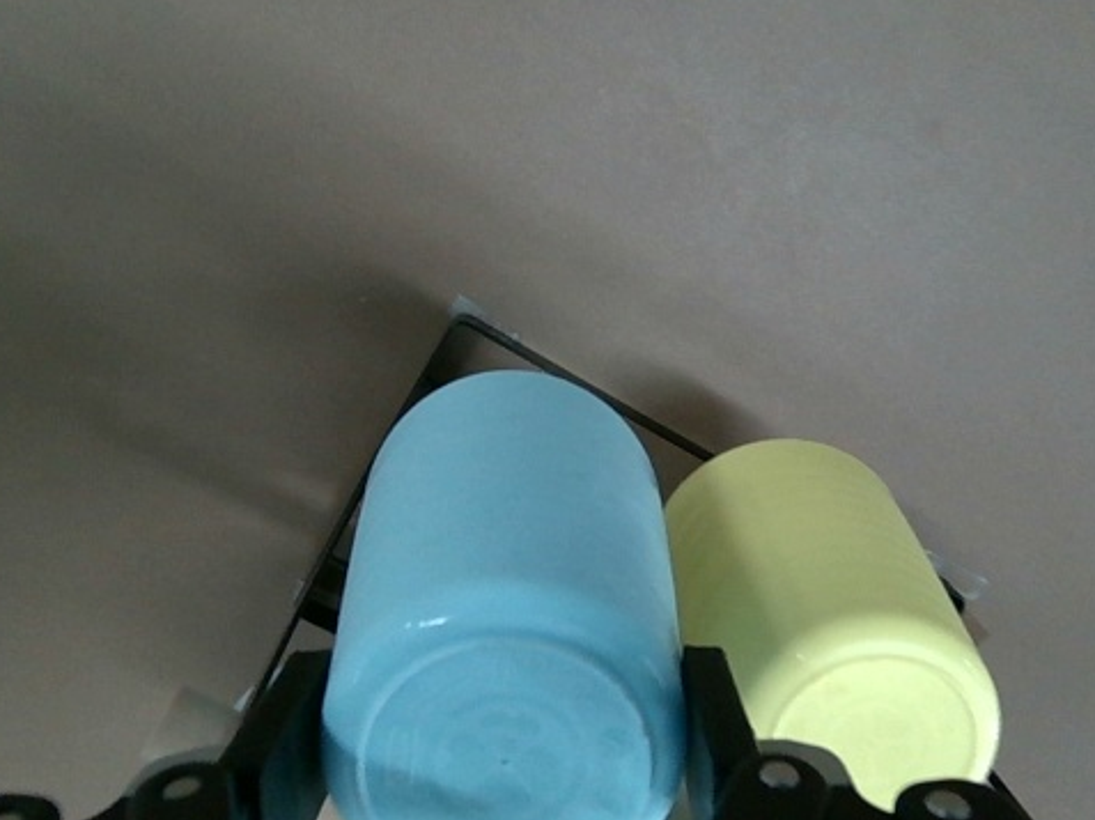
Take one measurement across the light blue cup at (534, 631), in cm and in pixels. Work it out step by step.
True span: about 5.4 cm
Opposite edges: (338, 631), (676, 631)
Span in pixels = 676 - 338 = 338 px
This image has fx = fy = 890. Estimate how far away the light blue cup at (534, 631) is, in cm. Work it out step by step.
Depth = focal length * true span / span in pixels = 890 * 5.4 / 338 = 14.2 cm
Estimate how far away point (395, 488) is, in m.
0.172
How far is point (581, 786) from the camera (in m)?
0.134
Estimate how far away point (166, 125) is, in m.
0.304
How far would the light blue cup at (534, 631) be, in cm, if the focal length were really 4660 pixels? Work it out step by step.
Depth = focal length * true span / span in pixels = 4660 * 5.4 / 338 = 74.4 cm
